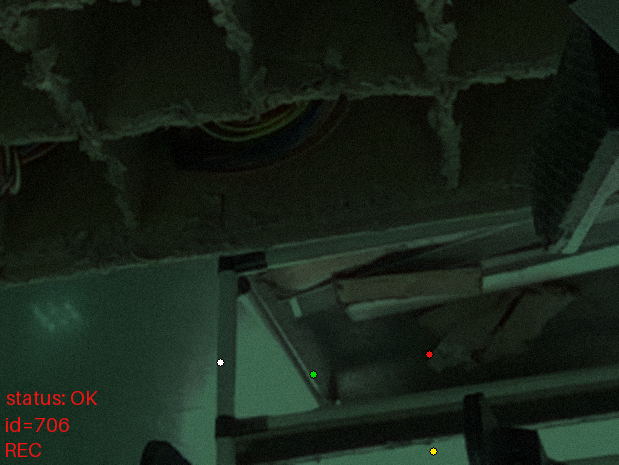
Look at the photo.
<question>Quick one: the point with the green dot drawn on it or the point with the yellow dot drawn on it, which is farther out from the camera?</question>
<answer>point with the green dot drawn on it</answer>
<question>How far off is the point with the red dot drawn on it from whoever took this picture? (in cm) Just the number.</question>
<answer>176</answer>
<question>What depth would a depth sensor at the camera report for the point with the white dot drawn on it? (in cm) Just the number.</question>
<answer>128</answer>
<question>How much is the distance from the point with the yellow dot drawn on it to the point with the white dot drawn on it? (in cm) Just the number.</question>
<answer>33</answer>
